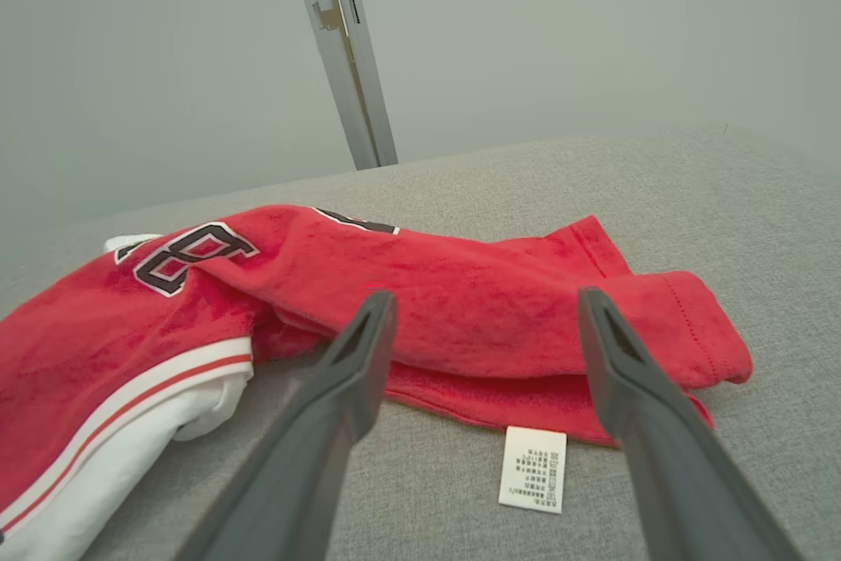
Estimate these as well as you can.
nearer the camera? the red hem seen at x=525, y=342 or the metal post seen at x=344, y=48 Pretty sure it's the red hem.
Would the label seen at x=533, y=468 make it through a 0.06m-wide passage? Yep.
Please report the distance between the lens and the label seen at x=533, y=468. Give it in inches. Close to 7.3in.
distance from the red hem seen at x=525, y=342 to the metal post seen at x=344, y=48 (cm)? Straight line: 63.1cm.
